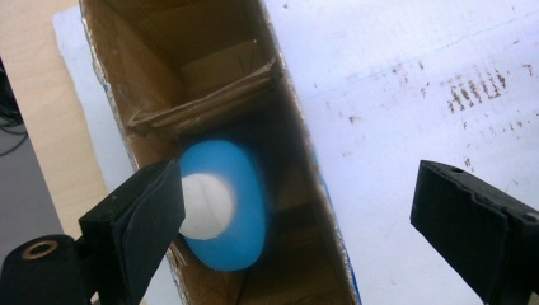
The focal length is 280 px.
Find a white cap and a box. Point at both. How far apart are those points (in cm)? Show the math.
White cap: at (209, 193), depth ≈ 13.1 cm
Box: at (190, 62), depth ≈ 32.8 cm
Offset across the image ≈ 14.3 cm
Depth offset = 32.8 - 13.1 = 19.7 cm
Straight-line distance = √(offset across the image² + depth offset²) = √(14.3² + 19.7²) = 24.3 cm
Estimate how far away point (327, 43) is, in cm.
32.6
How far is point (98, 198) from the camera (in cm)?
35.1
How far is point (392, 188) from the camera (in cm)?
32.3
